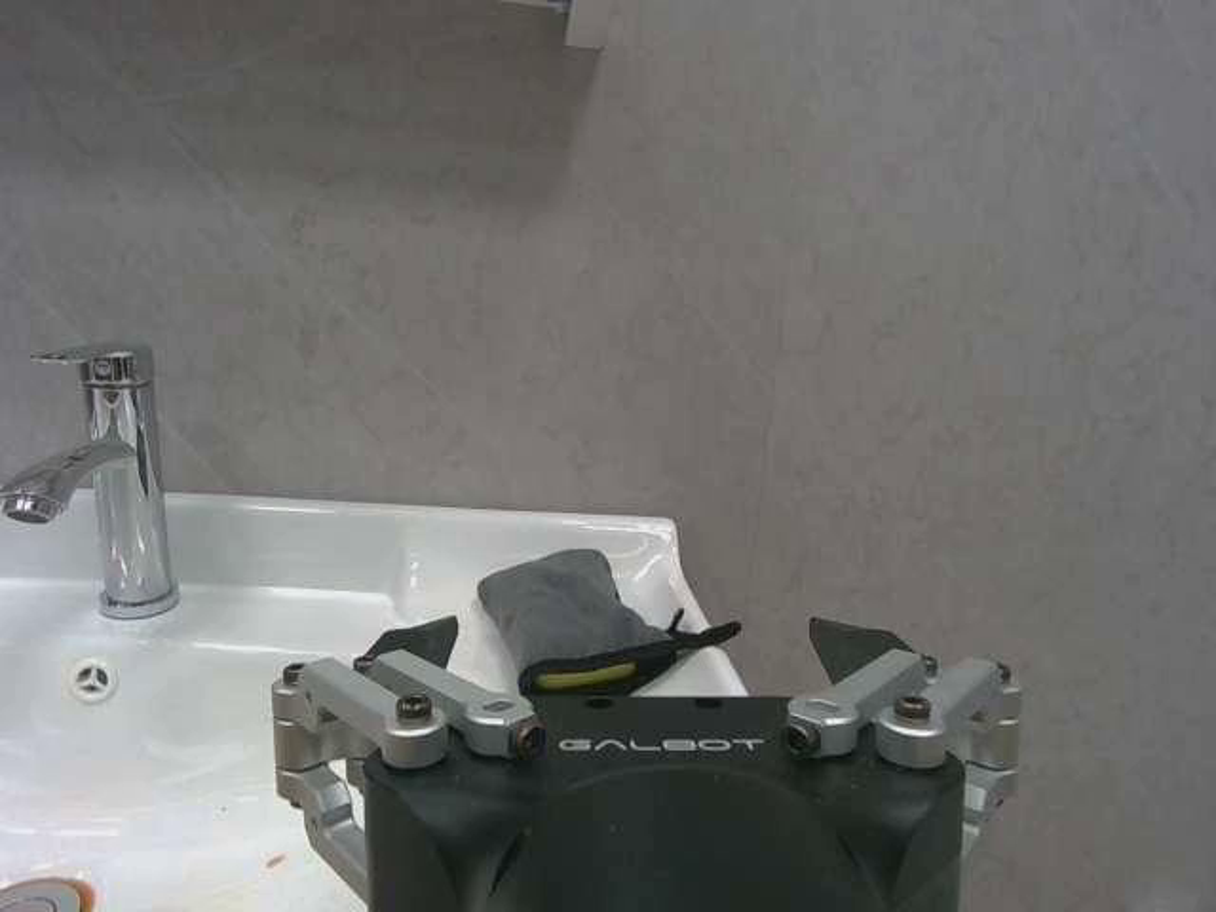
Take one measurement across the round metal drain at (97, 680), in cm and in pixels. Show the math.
Physical span ≈ 3.0 cm
Edges: (69, 680), (116, 680)
Apparent span = 116 - 69 = 47 px
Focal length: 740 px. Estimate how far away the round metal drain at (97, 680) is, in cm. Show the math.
Distance from the camera = focal length · physical span / apparent span = 740 · 3.0 / 47 = 47.2 cm
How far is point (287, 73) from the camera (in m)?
0.533
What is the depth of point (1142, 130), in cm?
60.6
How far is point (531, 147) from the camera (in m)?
0.562
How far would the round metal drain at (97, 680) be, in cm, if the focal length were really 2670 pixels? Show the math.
Distance from the camera = focal length · physical span / apparent span = 2670 · 3.0 / 47 = 170.4 cm
